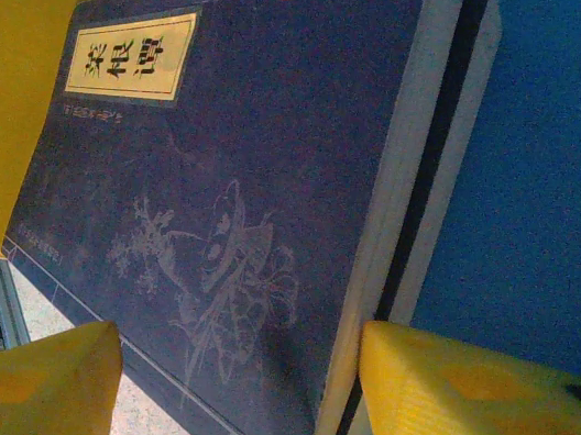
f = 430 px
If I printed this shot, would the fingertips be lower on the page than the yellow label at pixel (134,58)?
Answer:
yes
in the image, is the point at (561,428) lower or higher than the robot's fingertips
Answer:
lower
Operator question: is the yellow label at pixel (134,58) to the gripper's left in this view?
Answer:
yes
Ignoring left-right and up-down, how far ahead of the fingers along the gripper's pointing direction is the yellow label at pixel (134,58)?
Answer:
91mm
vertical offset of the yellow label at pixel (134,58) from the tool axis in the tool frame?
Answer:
up by 44mm
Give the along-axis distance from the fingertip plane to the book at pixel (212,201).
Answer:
31mm
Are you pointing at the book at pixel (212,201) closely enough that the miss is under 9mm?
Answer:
no
